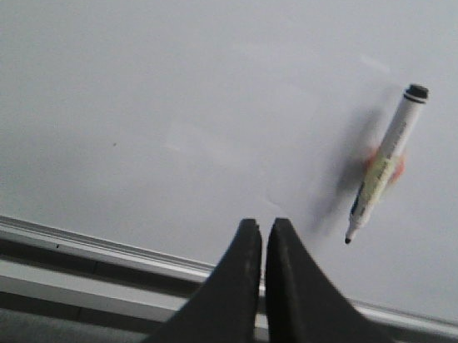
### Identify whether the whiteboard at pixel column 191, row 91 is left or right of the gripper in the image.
Left

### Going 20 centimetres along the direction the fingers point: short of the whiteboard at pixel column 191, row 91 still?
No

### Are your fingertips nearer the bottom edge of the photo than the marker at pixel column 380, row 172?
Yes

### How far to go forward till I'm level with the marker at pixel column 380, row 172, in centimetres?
16.0 centimetres

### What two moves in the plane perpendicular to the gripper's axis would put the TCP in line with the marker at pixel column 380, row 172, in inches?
3.2 inches right; 2.2 inches down

